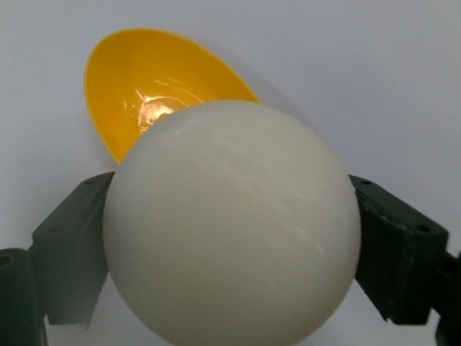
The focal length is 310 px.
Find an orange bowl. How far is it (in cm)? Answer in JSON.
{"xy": [143, 87], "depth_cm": 19.5}
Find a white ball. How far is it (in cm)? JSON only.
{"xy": [231, 222], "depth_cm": 6.7}
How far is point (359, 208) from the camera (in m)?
0.081
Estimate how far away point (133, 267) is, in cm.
7.4
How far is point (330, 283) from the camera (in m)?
0.070
